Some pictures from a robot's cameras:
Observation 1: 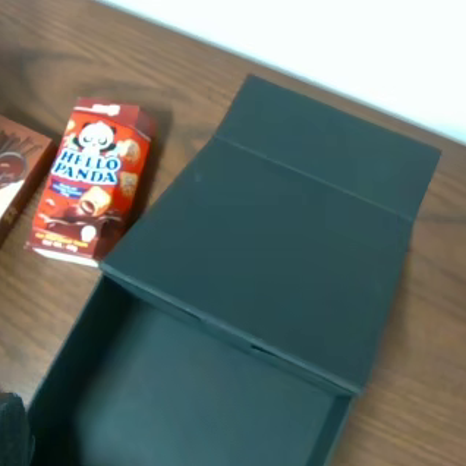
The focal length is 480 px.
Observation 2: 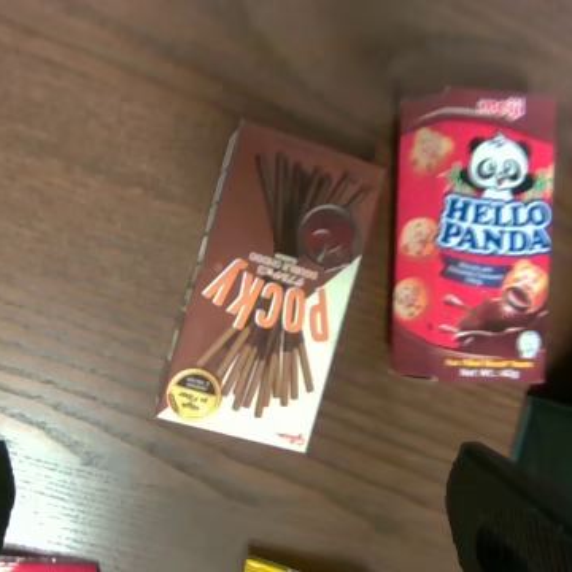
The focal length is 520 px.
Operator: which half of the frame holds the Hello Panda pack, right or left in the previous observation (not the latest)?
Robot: left
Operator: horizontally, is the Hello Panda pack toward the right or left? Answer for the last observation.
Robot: right
